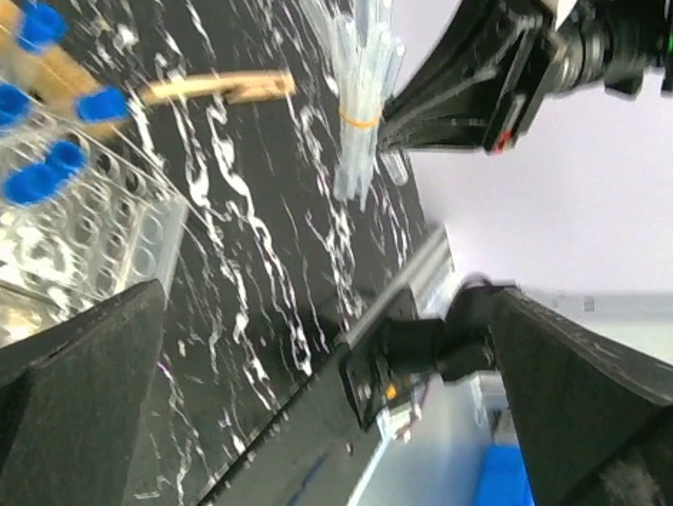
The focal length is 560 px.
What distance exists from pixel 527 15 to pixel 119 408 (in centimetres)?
28.7

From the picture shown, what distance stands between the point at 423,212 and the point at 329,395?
17.43 inches

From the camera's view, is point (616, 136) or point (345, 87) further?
point (616, 136)

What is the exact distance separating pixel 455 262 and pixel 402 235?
8.16 inches

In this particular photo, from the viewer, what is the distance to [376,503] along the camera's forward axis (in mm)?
554

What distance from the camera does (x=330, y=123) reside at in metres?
0.58

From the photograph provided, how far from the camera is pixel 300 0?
556 mm

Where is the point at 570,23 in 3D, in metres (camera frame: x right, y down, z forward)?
(0.143, -0.141, 0.333)

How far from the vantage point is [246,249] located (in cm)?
42.8

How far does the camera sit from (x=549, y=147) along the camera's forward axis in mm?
768

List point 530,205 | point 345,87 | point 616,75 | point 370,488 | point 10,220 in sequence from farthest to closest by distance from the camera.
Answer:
1. point 530,205
2. point 370,488
3. point 616,75
4. point 345,87
5. point 10,220

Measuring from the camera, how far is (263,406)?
0.42m

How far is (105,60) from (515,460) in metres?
0.79

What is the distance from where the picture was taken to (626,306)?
48.7 cm

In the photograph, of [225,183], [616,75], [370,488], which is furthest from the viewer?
[370,488]

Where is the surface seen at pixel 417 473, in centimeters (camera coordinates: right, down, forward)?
(9.3, 25.3, 64.9)

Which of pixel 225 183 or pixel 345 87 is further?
pixel 225 183

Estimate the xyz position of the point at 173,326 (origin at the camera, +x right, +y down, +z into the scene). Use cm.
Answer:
(-10.3, 4.6, 35.4)

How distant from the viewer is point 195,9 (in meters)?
0.41

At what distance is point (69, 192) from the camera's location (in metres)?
0.30

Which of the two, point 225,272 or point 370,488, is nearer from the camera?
point 225,272

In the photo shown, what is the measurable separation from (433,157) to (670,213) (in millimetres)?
329

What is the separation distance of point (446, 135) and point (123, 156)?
0.20 meters
